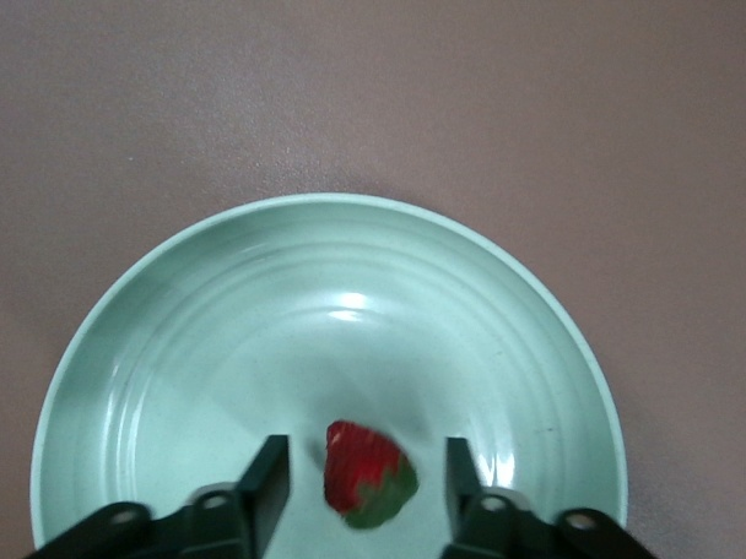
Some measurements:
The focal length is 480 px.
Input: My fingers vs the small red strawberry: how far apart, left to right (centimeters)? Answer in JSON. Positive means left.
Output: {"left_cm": -0.2}
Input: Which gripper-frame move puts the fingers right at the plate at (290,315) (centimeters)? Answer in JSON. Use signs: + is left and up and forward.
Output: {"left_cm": 2.9, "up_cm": 5.5, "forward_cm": 1.6}
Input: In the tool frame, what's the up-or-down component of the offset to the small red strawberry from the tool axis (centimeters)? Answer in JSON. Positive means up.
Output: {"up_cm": 0.7}
